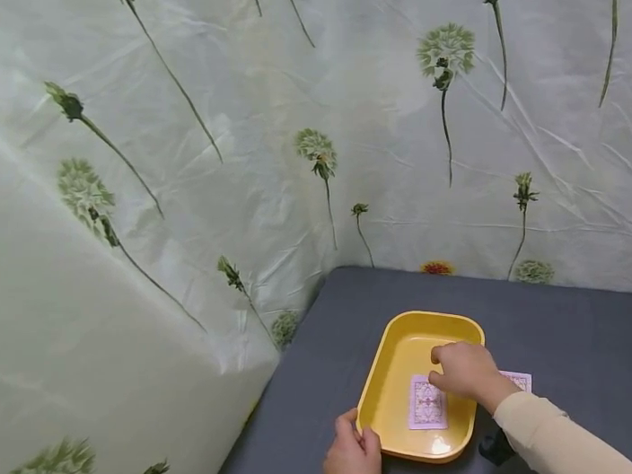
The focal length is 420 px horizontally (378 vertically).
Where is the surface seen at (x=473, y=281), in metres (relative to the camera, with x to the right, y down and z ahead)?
(0.310, 0.100, 0.793)

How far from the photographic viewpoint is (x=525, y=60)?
497 millimetres

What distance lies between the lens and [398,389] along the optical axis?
0.657 m

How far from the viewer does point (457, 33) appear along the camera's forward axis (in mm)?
512

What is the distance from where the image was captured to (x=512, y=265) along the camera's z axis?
0.748 metres

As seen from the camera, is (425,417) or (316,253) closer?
(425,417)

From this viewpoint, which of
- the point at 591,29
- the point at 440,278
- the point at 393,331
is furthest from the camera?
the point at 440,278

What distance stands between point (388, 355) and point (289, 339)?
0.217 metres

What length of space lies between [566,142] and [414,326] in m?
0.406

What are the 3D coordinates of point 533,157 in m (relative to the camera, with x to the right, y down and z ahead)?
(0.326, -0.134, 0.583)

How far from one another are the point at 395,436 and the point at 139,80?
601 mm

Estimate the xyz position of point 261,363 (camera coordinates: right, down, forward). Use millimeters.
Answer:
(-84, 226, 716)

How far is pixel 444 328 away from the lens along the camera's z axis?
0.681m

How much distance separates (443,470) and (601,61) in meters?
0.633

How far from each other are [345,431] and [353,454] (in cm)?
3.4

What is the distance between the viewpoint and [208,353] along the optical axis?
1.885 ft

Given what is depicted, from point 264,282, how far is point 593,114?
0.603 metres

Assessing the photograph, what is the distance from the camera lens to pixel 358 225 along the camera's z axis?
2.715 ft

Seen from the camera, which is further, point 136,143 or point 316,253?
point 316,253

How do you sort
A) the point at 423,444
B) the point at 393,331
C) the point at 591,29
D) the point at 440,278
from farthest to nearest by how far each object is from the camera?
the point at 440,278, the point at 393,331, the point at 423,444, the point at 591,29

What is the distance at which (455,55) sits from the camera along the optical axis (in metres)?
0.531

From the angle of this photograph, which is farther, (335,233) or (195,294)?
(335,233)

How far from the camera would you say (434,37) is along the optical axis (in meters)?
0.533
